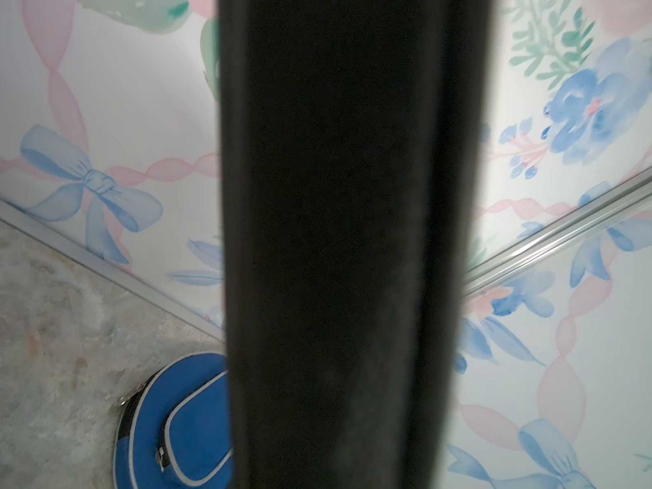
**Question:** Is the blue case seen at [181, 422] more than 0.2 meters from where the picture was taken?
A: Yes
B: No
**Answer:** A

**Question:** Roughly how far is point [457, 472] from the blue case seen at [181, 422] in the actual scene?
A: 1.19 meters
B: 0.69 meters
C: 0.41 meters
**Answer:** C

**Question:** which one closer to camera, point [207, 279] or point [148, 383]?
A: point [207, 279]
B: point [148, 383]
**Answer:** B

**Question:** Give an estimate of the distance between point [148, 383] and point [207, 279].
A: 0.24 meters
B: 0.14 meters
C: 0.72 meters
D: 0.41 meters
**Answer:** B

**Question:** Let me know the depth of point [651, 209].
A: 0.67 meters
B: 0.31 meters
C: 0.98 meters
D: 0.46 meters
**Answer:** D

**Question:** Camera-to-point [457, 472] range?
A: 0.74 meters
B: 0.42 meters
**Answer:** B

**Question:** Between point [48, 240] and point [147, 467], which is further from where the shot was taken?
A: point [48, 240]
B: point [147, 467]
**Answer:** A

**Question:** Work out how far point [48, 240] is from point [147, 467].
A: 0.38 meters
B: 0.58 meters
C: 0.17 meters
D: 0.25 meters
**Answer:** D

